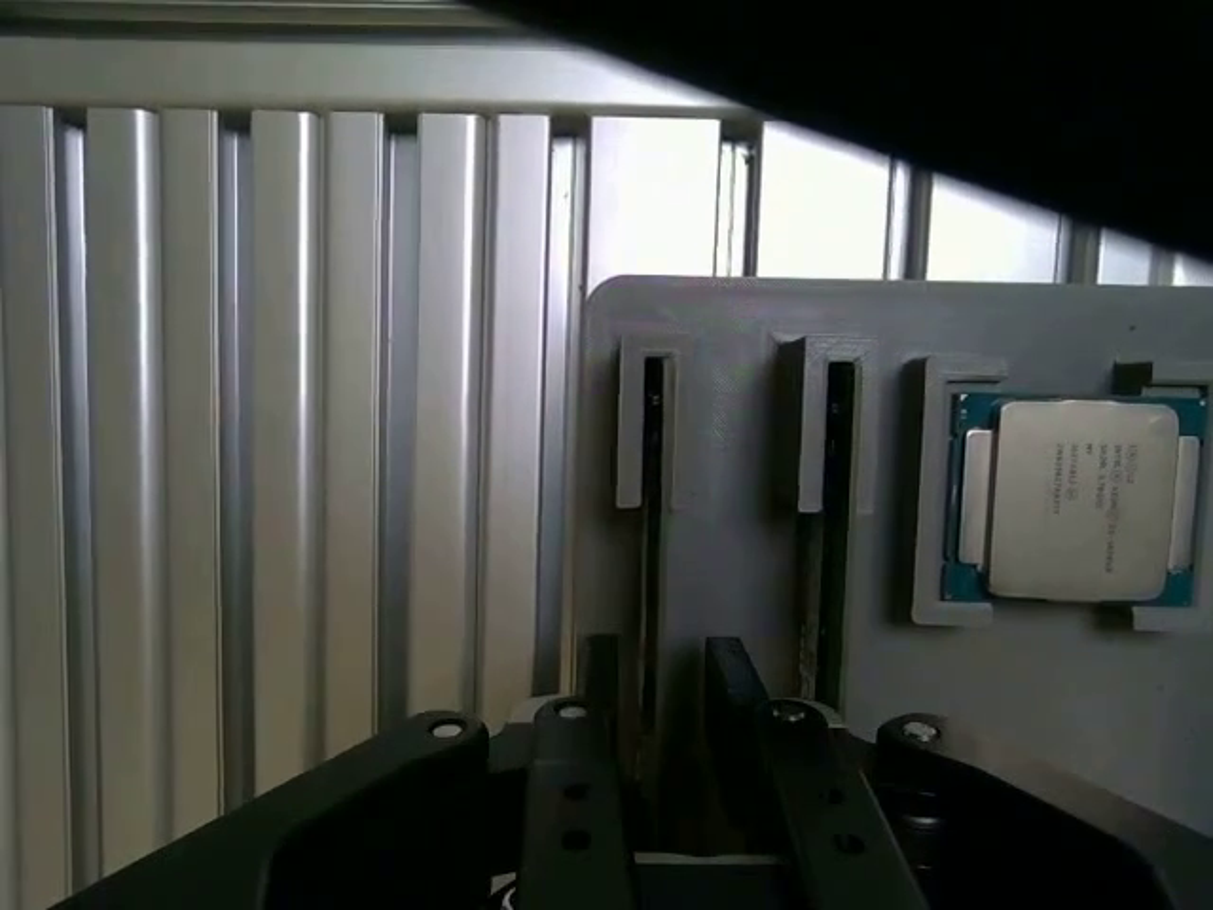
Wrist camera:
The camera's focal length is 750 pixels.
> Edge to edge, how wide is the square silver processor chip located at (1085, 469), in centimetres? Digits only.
3.7
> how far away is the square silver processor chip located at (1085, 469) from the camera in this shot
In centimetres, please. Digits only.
15.4
